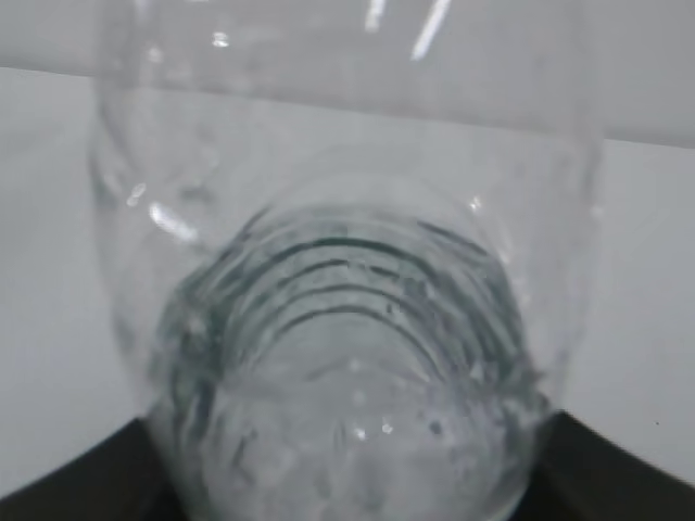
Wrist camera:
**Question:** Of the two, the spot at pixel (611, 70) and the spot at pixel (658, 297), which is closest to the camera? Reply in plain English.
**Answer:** The spot at pixel (658, 297) sits closer.

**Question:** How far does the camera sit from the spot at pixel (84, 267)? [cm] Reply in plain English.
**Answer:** Approximately 26.4 cm.

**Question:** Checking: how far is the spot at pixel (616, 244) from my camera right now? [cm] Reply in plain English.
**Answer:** Looks like 27.1 cm.

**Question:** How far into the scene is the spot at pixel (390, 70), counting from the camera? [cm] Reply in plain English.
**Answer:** Roughly 42.7 cm from the viewpoint.

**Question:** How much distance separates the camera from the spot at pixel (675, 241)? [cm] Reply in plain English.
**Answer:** 27.1 cm, roughly.

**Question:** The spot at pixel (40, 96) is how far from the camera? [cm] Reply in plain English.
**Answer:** The depth is 43.9 cm.

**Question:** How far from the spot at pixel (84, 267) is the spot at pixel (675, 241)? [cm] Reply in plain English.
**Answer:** That's roughly 29.6 cm.

